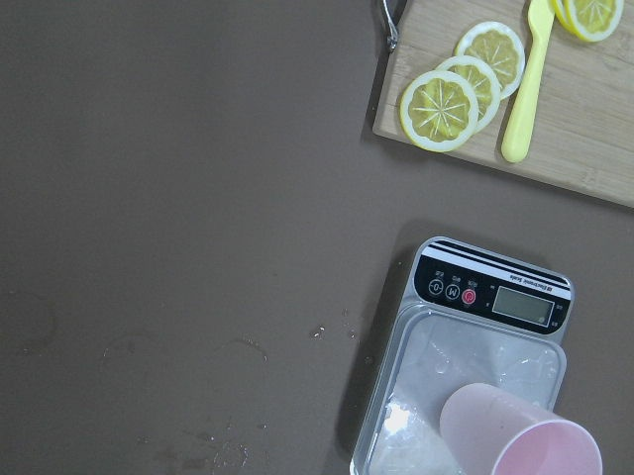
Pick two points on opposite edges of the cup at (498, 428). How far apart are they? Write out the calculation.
Real span: about 9.4 cm
Edge pixels: (440, 428), (583, 428)
Apparent span = 583 - 440 = 143 px
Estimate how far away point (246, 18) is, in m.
0.322
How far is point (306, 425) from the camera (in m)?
0.362
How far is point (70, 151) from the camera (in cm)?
30.7
